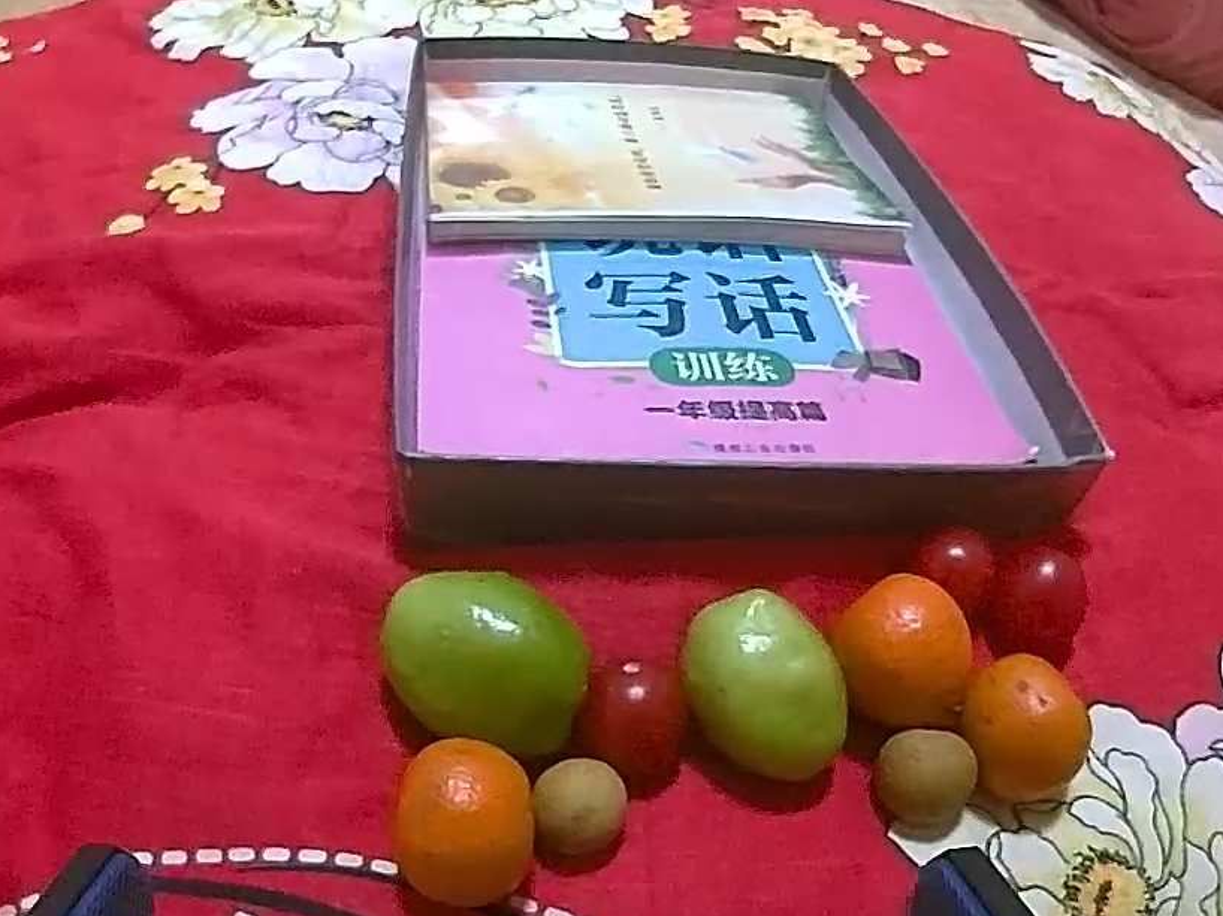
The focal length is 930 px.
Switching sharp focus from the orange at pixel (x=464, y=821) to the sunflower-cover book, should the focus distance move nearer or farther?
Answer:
Farther
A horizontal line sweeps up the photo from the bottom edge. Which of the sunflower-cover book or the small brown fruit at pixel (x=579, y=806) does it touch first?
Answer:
The small brown fruit
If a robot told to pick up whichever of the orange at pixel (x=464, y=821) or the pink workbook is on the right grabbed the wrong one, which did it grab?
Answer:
The orange
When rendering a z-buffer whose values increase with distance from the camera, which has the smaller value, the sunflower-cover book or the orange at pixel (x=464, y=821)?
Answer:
The orange
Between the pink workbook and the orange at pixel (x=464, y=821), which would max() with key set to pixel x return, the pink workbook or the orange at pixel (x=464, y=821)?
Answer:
The pink workbook
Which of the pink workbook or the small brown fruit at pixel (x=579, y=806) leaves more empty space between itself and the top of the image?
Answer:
The small brown fruit
